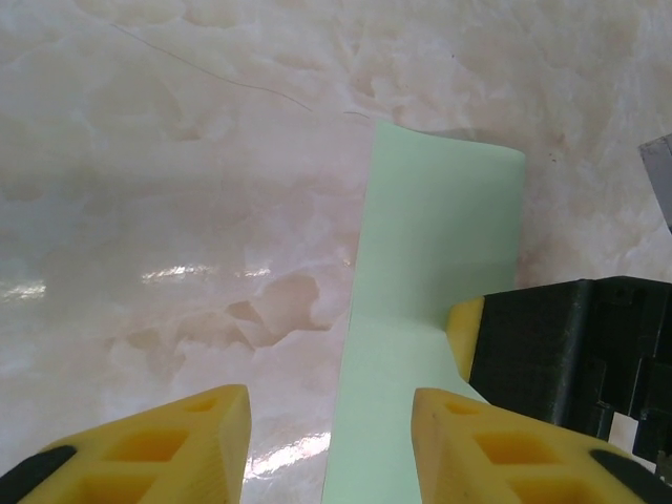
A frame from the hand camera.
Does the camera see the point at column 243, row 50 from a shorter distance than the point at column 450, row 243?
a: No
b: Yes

b

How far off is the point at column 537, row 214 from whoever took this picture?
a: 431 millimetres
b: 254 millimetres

b

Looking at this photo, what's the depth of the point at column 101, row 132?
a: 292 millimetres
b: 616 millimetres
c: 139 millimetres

c

